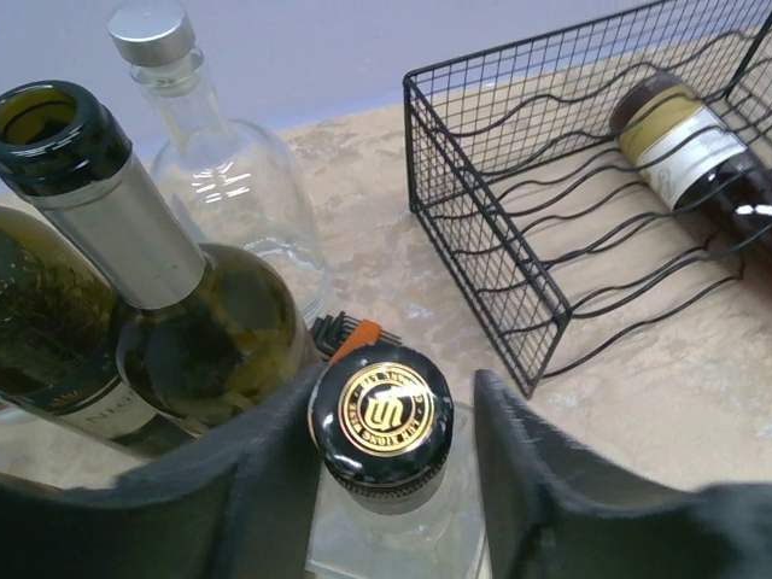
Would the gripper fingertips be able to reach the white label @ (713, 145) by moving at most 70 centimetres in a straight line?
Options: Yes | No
Yes
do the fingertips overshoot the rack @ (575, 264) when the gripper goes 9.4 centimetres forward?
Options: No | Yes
No
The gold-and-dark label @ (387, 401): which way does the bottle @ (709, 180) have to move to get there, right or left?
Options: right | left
left
